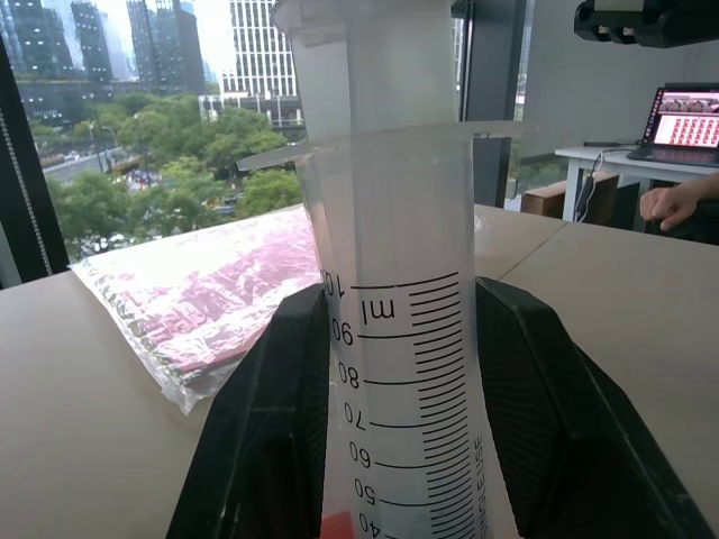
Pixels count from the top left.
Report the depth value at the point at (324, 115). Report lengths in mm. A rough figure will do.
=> 87 millimeters.
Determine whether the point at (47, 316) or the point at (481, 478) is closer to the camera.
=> The point at (481, 478).
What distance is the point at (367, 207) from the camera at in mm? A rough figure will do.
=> 84 millimeters.
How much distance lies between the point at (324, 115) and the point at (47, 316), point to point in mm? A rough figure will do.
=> 356 millimeters.
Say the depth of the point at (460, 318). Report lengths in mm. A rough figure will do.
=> 89 millimeters.
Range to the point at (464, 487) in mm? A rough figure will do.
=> 98 millimeters.
